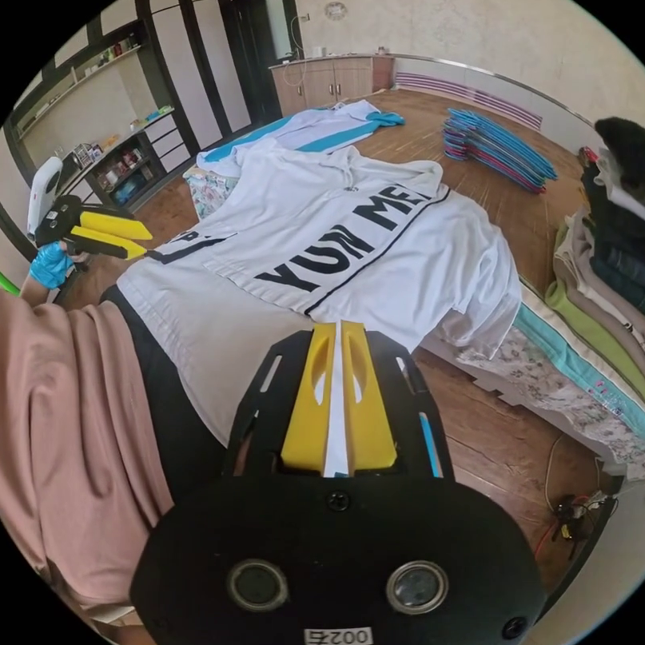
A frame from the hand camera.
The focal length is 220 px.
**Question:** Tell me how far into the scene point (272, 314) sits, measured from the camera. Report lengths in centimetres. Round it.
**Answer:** Somewhere near 30 centimetres.

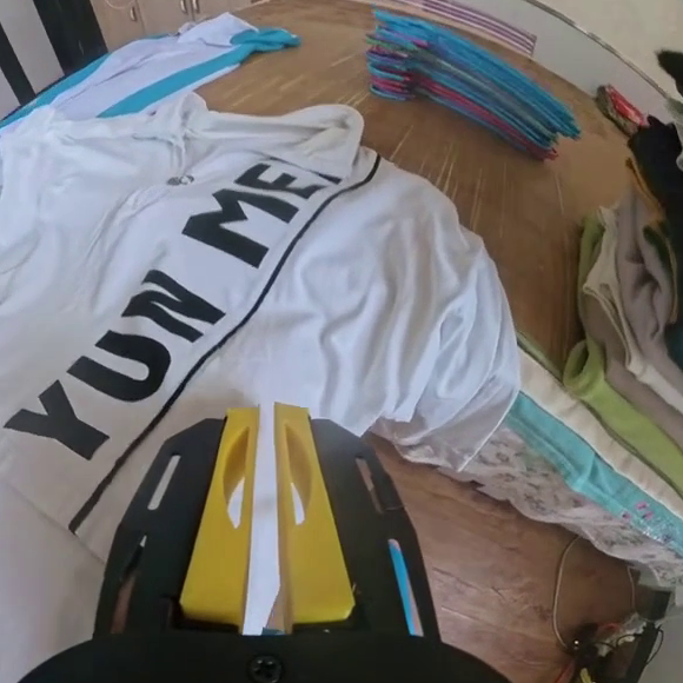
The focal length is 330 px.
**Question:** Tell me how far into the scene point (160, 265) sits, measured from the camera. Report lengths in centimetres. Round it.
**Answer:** Somewhere near 32 centimetres.

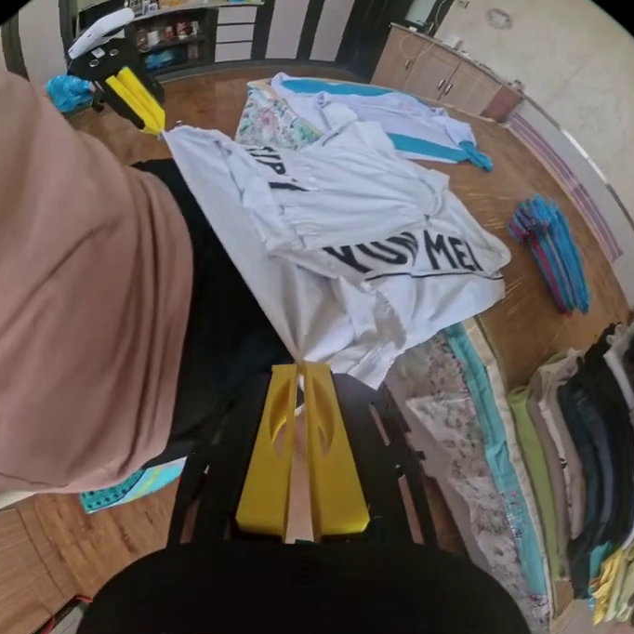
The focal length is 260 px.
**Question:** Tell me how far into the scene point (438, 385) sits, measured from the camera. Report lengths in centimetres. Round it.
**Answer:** Somewhere near 73 centimetres.

